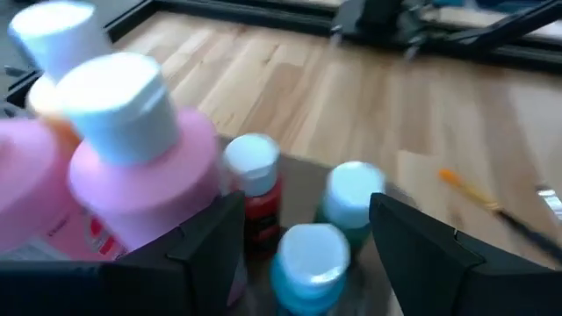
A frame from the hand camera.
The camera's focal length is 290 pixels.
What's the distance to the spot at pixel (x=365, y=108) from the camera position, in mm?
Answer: Somewhere near 325 millimetres.
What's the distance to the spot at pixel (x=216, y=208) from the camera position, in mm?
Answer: Somewhere near 89 millimetres.
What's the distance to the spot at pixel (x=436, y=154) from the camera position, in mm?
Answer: Somewhere near 280 millimetres.
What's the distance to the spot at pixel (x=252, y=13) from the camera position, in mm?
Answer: Somewhere near 445 millimetres.
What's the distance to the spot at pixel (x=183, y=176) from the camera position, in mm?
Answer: Somewhere near 91 millimetres.
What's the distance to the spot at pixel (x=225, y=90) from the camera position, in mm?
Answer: Somewhere near 343 millimetres.
